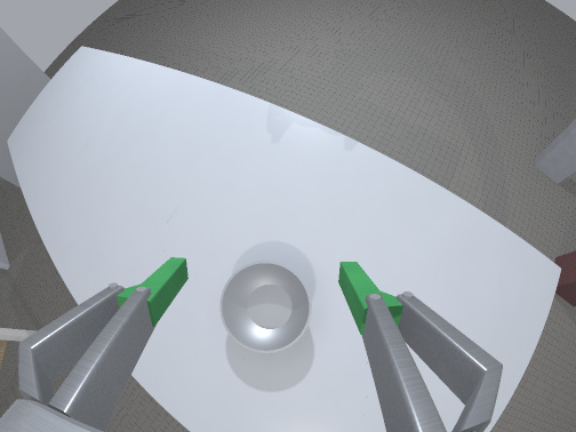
1. How far does the bowl at (265, 306) lie from the point of view of this shot (inches)? Reply in plain English.
13.1 inches or so.
2. Distance, the spot at pixel (422, 162) to the bowl at (265, 306) (inches)? Reply in plain English.
Just about 43.1 inches.
3. How far is the spot at pixel (263, 396) away from the spot at pixel (528, 189) (inches)? Reply in plain English.
Straight line: 58.6 inches.
4. Compute the depth of the spot at pixel (422, 162) in camera coordinates. Measure in inches. Reply in plain English.
It's roughly 44.8 inches from the lens.
